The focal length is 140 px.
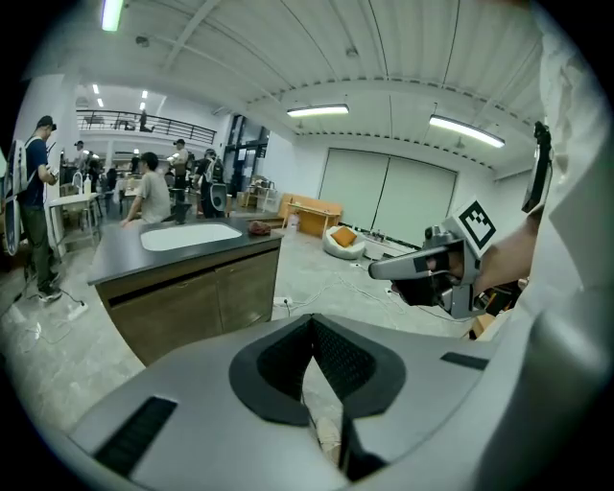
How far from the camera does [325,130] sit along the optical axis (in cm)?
332.3

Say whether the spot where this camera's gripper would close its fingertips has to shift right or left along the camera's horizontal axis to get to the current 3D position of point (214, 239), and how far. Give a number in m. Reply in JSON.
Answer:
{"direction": "left", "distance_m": 0.425}

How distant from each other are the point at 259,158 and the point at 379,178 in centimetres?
432.7

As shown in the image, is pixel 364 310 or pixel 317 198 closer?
pixel 364 310

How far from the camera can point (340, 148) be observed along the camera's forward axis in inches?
138.47

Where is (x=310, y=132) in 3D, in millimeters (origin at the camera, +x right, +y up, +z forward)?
(11, 3229, 3621)

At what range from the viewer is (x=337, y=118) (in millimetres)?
2559

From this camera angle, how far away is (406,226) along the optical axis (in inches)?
126.28

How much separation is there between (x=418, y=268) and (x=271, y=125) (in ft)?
14.305

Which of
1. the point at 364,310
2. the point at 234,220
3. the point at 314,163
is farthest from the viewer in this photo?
the point at 314,163

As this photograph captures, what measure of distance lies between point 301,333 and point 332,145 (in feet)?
14.834

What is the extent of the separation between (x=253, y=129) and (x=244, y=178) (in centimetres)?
209.1

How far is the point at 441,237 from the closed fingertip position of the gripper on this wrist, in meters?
0.221

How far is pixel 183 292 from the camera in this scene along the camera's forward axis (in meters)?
0.394

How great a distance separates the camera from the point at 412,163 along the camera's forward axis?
9.454ft

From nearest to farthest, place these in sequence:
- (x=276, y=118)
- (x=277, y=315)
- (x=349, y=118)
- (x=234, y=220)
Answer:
(x=234, y=220) → (x=277, y=315) → (x=349, y=118) → (x=276, y=118)

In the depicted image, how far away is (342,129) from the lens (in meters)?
3.071

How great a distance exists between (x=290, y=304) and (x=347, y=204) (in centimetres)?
318.0

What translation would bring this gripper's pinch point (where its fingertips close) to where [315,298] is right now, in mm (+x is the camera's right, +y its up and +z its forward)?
(48, -537, 1389)

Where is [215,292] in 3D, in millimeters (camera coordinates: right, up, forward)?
(-387, -198, 519)

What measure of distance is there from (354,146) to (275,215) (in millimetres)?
2958

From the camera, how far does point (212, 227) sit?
687mm

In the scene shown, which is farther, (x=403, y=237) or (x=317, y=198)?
(x=317, y=198)

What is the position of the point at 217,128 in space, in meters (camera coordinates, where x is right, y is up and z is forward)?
(-4.146, 5.152, 4.833)

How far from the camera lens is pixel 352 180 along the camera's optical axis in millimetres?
3611

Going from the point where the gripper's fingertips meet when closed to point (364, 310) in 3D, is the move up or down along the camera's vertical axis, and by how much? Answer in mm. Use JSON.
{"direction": "down", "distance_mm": 667}
